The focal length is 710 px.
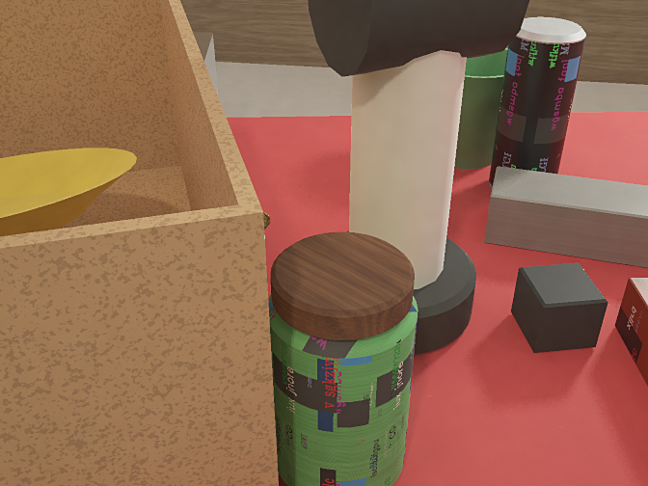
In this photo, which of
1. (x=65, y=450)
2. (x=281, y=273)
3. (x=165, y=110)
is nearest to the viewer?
(x=65, y=450)

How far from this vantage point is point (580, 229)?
484 mm

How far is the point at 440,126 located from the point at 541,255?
185mm

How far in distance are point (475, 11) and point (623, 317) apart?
213 millimetres

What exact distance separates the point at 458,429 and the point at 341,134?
36.8 centimetres

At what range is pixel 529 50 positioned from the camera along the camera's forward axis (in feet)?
1.629

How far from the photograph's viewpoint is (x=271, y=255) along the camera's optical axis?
0.500 metres

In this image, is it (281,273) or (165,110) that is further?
(165,110)

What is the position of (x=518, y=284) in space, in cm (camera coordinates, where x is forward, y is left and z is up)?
(42.9, -11.8, -2.6)

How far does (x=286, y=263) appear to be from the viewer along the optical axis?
28.9 centimetres

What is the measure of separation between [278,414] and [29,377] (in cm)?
11.5

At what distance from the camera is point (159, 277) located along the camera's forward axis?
0.724 feet

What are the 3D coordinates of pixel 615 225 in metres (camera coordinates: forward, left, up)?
(0.475, -0.197, 0.012)

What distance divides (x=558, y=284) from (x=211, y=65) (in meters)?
1.781

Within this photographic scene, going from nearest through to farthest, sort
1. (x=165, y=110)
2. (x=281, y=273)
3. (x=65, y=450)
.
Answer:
(x=65, y=450), (x=281, y=273), (x=165, y=110)

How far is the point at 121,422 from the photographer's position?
24.8 cm

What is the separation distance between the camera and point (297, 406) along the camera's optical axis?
11.54 inches

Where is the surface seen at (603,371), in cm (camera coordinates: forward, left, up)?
(40.1, -15.9, -7.3)

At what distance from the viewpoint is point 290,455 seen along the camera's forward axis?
1.032ft

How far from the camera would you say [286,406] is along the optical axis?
299 millimetres

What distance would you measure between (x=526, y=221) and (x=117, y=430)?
13.15 inches
